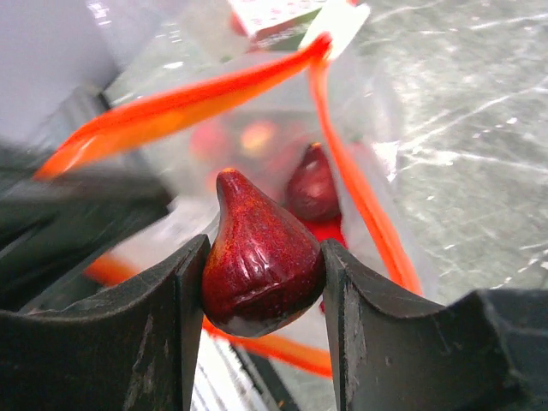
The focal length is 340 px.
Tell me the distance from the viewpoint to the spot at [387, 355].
6.4 cm
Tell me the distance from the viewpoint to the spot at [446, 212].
30.5 cm
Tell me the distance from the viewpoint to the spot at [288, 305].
11.5 cm
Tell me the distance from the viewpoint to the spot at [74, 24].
43.2 cm
